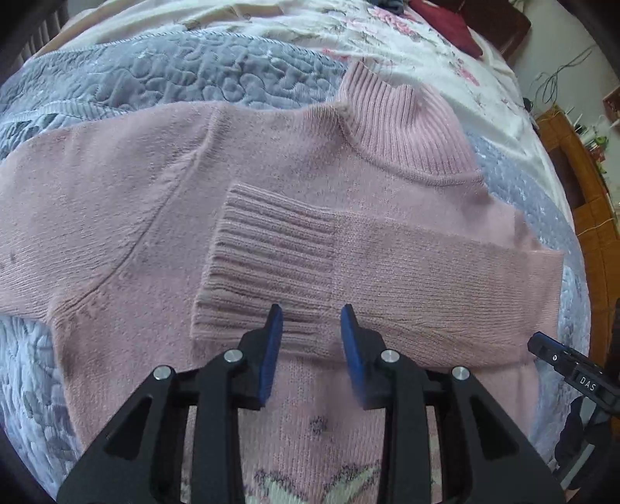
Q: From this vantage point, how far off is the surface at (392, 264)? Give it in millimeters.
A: Approximately 161 millimeters.
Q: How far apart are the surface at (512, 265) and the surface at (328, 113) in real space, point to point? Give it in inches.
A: Approximately 10.0 inches.
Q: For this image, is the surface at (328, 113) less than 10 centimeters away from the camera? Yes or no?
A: No.
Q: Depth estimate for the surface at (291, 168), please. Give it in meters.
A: Approximately 0.161 meters.
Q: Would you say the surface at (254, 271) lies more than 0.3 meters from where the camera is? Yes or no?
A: No.
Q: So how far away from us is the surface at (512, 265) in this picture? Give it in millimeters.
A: Approximately 201 millimeters.
